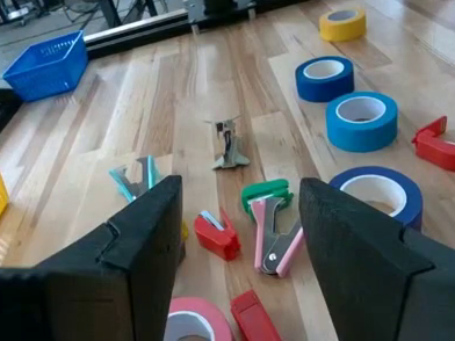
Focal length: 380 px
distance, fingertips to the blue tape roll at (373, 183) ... 191 millimetres.
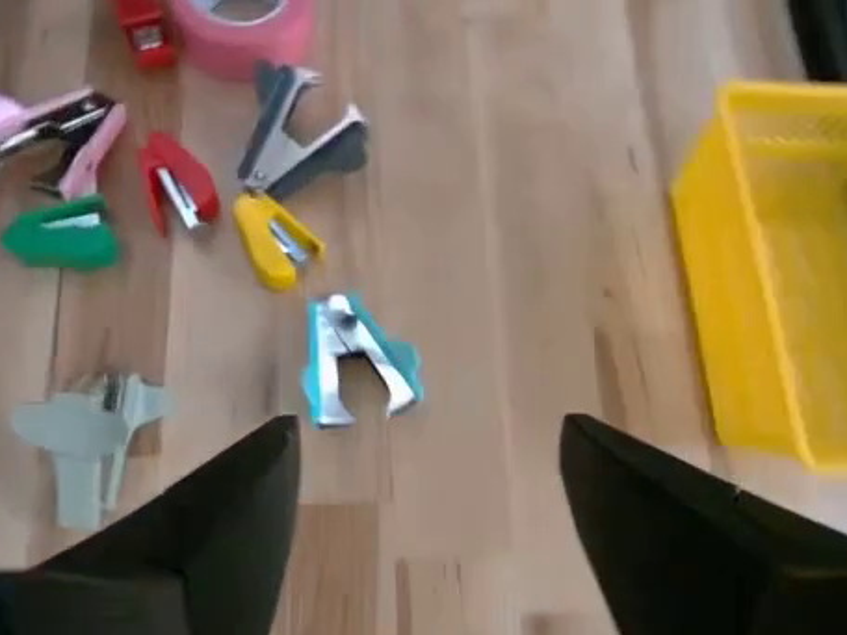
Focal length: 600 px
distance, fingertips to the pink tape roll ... 218 millimetres.
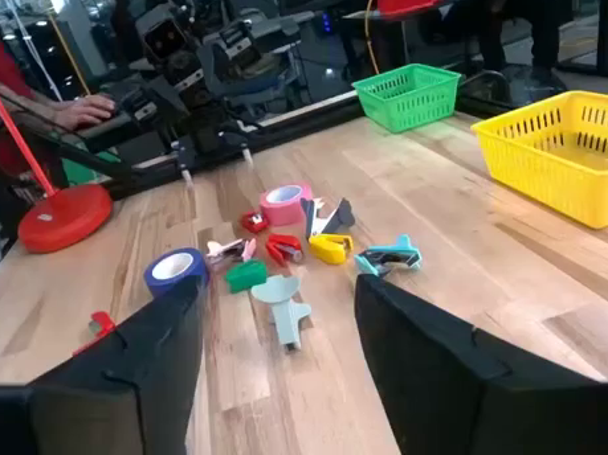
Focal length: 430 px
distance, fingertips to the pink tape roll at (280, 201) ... 394 millimetres.
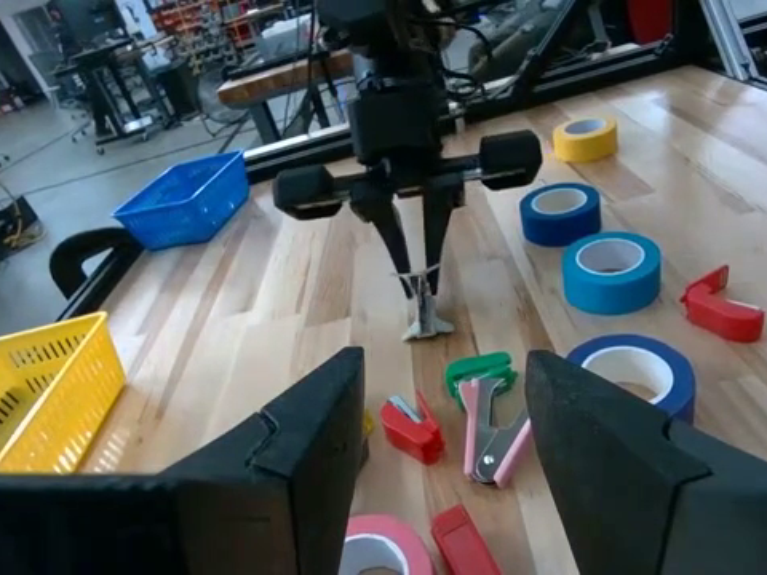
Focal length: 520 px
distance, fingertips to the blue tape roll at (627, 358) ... 191 millimetres.
